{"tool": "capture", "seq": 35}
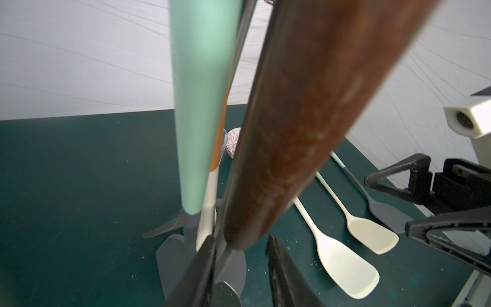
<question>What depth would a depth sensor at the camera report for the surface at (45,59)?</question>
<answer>Roughly 0.358 m.</answer>
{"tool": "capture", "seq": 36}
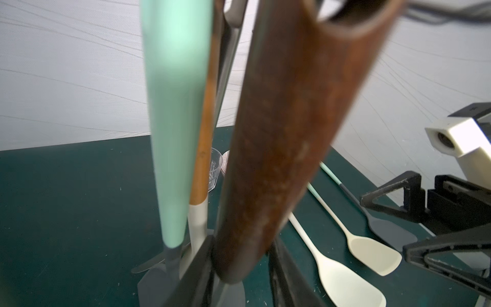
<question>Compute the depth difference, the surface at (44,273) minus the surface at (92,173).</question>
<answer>Close to -0.143 m.</answer>
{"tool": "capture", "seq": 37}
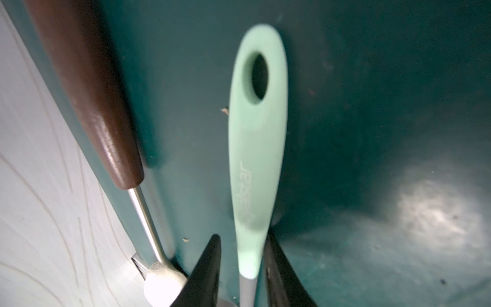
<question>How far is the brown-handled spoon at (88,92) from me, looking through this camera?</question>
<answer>Approximately 0.077 m.</answer>
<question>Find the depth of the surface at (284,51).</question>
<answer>Approximately 0.045 m.</answer>
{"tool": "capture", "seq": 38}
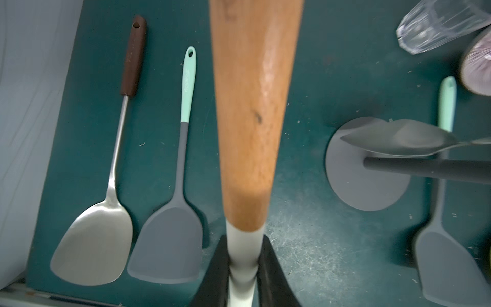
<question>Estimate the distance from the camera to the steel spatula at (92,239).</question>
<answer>Its depth is about 0.252 m.</answer>
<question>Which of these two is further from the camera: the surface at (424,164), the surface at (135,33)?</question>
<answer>That would be the surface at (135,33).</answer>
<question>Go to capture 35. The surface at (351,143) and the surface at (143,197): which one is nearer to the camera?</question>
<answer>The surface at (143,197) is the nearer one.</answer>
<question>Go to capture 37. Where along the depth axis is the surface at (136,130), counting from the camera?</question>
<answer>About 0.102 m from the camera.</answer>
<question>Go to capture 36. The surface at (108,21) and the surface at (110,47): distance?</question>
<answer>0.049 m or so.</answer>
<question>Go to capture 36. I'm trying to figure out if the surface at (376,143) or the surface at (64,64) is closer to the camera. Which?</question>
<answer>The surface at (64,64) is closest.</answer>
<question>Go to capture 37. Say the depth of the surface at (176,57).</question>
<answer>0.062 m.</answer>
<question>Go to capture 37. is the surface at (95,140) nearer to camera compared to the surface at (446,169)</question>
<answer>No</answer>
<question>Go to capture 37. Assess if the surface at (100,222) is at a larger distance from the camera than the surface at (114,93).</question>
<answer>Yes</answer>
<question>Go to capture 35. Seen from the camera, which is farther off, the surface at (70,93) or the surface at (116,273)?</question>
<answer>The surface at (70,93) is more distant.</answer>
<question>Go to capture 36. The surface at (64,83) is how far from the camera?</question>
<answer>Maybe 0.372 m.</answer>
